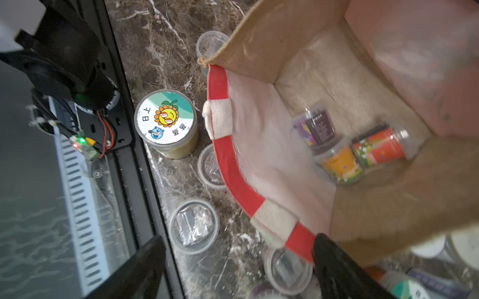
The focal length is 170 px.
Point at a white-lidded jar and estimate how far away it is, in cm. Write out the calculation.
Position in the image: (165, 112)
Endpoints: (151, 145), (188, 98)
Size in the image = √((188 - 151)² + (145 - 98)²) = 60 px
Physical size ≈ 8.2 cm
Depth = focal length × physical size / size in the image = 170 × 8.2 / 60 = 23.2 cm
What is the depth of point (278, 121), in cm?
29.5
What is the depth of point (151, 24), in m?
0.367
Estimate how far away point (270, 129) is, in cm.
26.8
